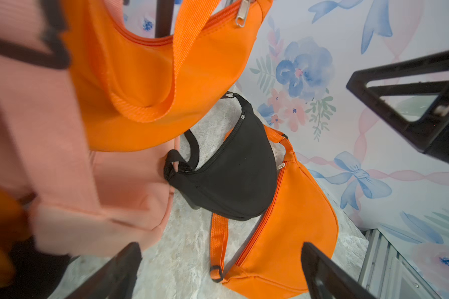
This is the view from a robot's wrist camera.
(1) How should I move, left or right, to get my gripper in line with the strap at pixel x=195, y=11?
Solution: Left.
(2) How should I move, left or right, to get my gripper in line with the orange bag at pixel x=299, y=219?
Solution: Right.
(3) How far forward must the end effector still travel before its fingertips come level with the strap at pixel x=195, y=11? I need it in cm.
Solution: 9.5 cm.
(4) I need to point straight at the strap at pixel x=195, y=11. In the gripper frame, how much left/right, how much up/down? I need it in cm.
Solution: 1.9 cm left and 12.0 cm up.
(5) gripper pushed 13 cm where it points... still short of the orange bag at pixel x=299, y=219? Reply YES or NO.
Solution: YES.
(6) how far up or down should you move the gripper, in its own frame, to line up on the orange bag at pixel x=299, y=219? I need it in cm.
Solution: 20.2 cm down.
